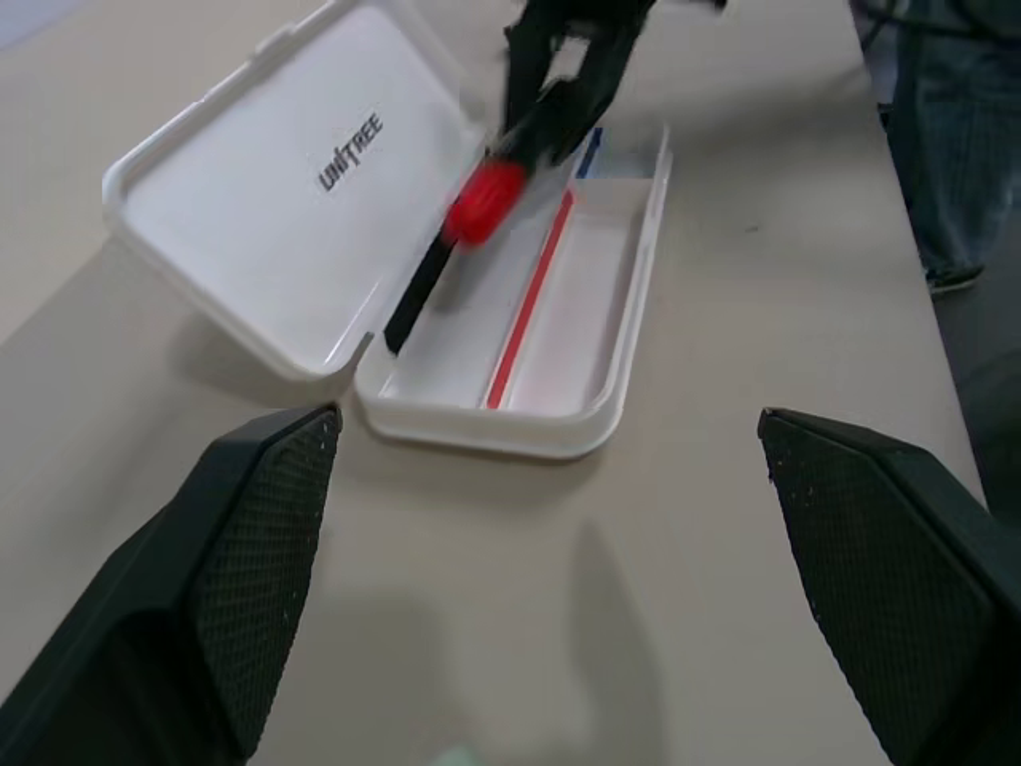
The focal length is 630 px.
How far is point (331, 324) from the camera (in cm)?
22.0
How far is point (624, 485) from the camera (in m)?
0.187
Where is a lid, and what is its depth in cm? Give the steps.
Location: (292, 195)
Edges: (225, 82), (412, 269)
Span in the image = sqrt((412 - 225)^2 + (269 - 82)^2) = 264 px
True span: about 8.9 cm
Depth = focal length * true span / span in the image = 630 * 8.9 / 264 = 21.2 cm
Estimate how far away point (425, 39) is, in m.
0.277
